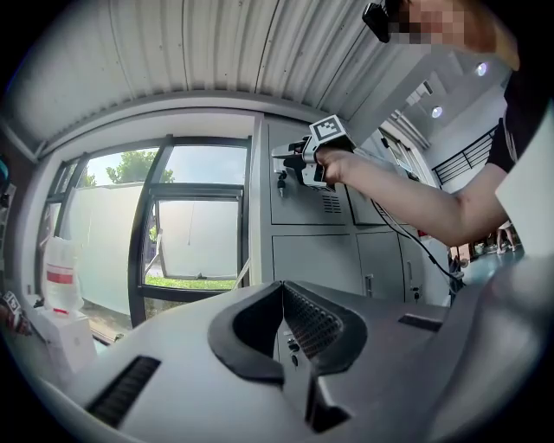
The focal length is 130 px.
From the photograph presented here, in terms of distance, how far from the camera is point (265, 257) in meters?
0.31

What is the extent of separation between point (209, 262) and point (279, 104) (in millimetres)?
1700

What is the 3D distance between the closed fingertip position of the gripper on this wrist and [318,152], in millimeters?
253

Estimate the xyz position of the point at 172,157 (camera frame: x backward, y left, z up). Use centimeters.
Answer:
(-107.7, 112.2, 66.7)

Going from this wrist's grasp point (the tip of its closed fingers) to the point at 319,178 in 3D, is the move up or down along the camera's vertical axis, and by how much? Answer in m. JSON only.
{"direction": "up", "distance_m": 0.144}

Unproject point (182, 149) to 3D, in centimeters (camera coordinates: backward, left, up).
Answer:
(-113.0, 105.5, 77.3)

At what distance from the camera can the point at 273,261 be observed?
0.31 meters

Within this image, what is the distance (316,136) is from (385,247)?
492 mm

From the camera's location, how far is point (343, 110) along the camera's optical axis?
1254mm

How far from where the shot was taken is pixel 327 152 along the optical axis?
24.8 cm

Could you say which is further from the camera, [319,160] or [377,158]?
[377,158]

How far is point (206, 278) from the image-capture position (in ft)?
3.57

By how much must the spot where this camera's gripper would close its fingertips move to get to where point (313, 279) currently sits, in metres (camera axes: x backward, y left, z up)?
(-0.214, -0.084, -0.106)

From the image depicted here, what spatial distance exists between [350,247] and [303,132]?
0.50 meters

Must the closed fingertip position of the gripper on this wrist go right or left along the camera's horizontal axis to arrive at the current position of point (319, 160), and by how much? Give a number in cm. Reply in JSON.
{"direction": "right", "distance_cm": 7.9}

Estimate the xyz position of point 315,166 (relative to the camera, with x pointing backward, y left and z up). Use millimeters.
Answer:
(-269, -80, 117)

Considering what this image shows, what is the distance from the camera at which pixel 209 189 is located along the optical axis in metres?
1.02

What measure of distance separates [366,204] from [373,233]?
11.4 centimetres

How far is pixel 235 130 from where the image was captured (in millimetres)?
1198

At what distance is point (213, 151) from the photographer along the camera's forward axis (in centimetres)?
121.6

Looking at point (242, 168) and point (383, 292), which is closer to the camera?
point (383, 292)

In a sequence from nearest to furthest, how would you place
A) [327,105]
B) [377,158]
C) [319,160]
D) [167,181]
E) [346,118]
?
1. [319,160]
2. [377,158]
3. [167,181]
4. [327,105]
5. [346,118]

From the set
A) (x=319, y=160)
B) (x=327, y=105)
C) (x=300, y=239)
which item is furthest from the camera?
(x=327, y=105)

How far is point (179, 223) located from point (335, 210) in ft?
4.06

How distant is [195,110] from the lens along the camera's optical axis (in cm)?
92.6

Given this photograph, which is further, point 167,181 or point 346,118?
point 346,118

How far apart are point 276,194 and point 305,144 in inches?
6.25
